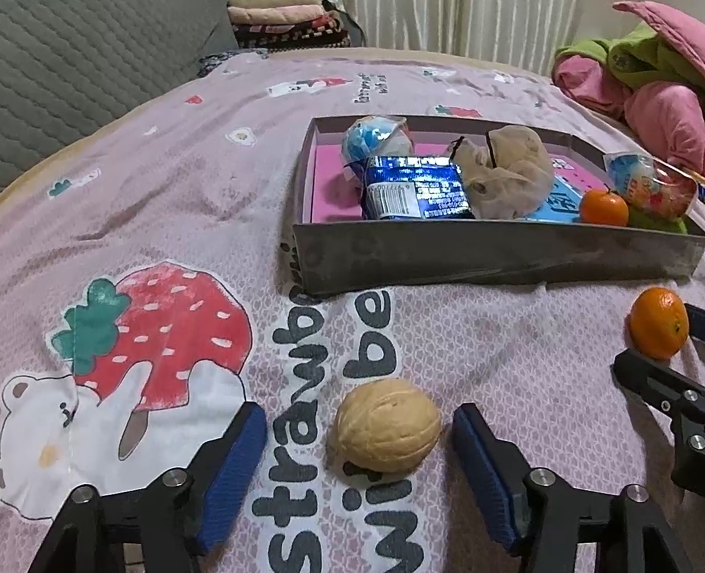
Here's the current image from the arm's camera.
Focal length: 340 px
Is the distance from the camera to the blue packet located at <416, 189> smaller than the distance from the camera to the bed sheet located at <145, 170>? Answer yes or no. Yes.
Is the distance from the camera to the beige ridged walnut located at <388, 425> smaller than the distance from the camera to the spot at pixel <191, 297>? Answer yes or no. Yes.
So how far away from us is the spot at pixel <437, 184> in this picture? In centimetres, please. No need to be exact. Approximately 17cm.
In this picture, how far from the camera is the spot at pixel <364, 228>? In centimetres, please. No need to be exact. Approximately 15cm.
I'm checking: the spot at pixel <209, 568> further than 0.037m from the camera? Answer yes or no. Yes.
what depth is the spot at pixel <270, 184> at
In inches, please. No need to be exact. Approximately 10in.
